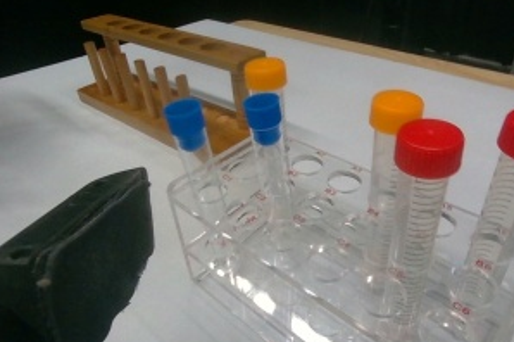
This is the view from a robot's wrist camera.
**If this photo were rotated 180 degrees, which side would the orange cap at (397, 107) be on, left or right?**
Left.

**Suppose the arm on whichever side of the frame is closer handles the orange cap at (397, 107). Is that the right-side arm?**
Yes.

